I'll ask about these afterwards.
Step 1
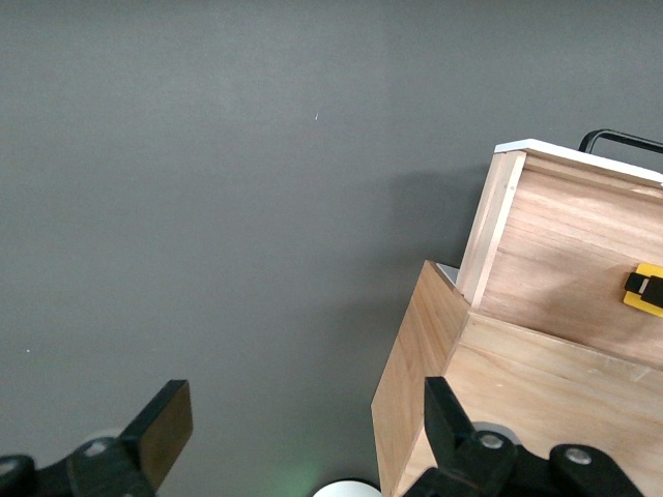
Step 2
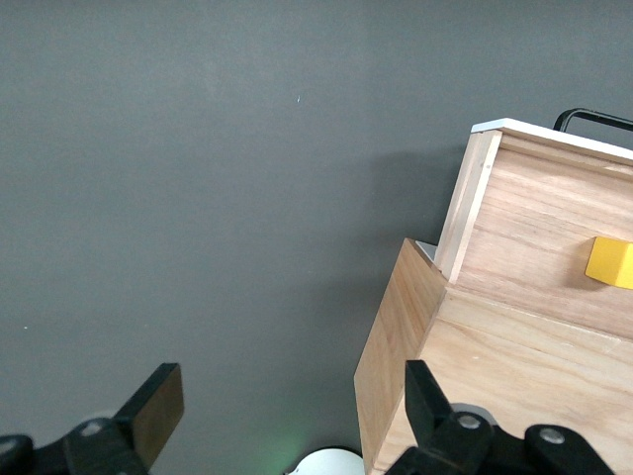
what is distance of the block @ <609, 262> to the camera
Maybe 16.6 inches.

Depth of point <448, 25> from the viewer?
Roughly 19.8 inches.

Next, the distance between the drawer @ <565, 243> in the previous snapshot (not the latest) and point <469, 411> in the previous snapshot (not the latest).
approx 8.5 inches

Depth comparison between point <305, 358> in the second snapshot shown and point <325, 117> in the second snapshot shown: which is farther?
I think point <305, 358> in the second snapshot shown.

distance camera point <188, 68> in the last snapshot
Close to 20.6 inches.

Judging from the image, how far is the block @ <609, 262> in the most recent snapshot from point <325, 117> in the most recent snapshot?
Best guess: 15.3 inches.

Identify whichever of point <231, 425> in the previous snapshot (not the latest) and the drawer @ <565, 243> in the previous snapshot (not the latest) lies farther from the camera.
point <231, 425> in the previous snapshot (not the latest)

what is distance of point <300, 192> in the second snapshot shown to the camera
Roughly 22.3 inches from the viewpoint.

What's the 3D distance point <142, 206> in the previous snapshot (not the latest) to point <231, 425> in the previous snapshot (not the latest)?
Looks like 14.9 inches.

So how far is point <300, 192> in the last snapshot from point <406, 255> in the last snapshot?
Just about 7.1 inches.

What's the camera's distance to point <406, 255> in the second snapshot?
Looks like 21.6 inches.

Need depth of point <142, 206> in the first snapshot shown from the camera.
22.7 inches, roughly.

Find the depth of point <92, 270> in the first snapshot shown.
Approximately 23.7 inches.

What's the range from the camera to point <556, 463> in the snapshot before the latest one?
Maybe 3.8 inches.

